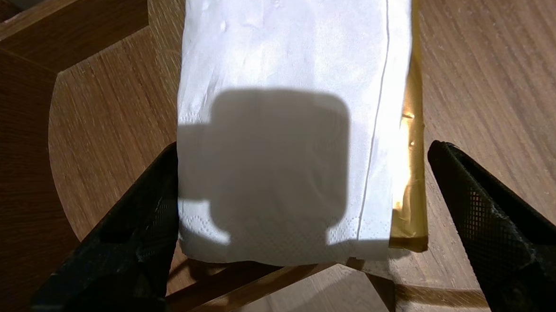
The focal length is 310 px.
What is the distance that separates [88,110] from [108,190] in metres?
0.084

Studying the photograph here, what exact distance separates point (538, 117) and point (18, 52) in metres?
0.390

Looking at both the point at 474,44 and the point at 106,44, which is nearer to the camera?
the point at 474,44

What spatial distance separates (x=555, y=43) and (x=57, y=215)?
1.323 feet

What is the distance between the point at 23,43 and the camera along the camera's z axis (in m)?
0.263

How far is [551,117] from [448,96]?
5.6cm

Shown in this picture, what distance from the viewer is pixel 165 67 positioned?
18.7 cm

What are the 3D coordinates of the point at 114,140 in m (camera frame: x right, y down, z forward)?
(-0.159, -0.015, 0.300)

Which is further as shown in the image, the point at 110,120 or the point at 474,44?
the point at 110,120

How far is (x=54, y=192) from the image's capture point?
0.984 ft

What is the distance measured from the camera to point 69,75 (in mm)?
313

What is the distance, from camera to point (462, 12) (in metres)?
0.176

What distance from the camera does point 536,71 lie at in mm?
169

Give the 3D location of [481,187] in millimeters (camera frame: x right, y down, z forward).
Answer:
(55, 8, 81)

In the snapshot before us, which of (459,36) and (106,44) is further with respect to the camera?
(106,44)

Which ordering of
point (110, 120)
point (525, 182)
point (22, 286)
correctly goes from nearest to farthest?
point (525, 182) → point (22, 286) → point (110, 120)

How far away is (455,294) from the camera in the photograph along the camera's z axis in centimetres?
16.2

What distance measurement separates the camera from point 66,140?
12.11 inches

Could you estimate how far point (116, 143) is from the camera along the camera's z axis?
29.9cm

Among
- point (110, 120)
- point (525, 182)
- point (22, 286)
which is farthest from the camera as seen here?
point (110, 120)

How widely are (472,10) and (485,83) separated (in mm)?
44

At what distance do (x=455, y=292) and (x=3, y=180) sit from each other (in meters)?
0.343

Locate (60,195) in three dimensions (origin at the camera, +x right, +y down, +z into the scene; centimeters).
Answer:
(-21.5, 3.9, 30.2)
